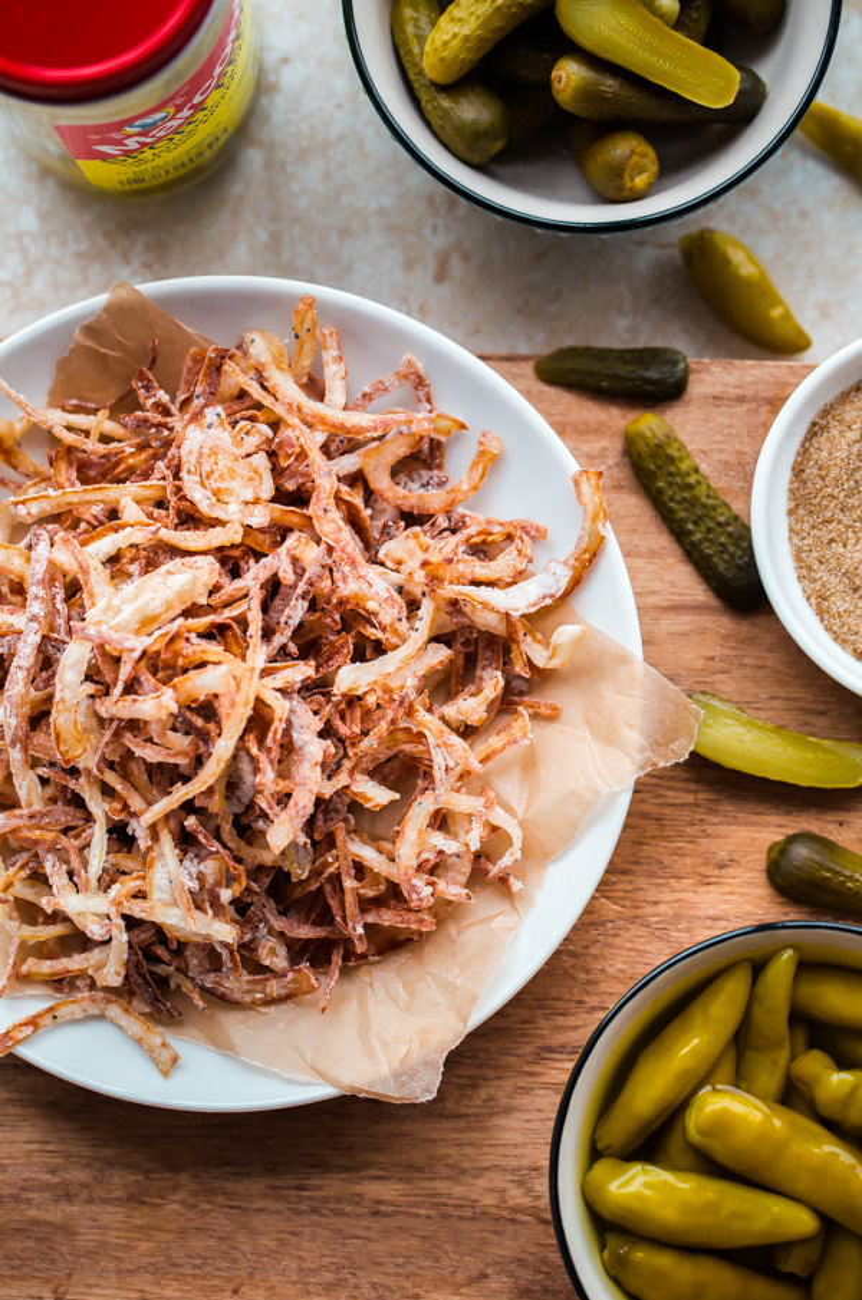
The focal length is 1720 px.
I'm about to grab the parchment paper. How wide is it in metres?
About 0.200 m
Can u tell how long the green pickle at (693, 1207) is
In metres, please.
About 0.063 m
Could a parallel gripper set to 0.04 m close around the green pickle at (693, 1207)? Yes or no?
Yes
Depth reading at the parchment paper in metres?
About 0.473 m
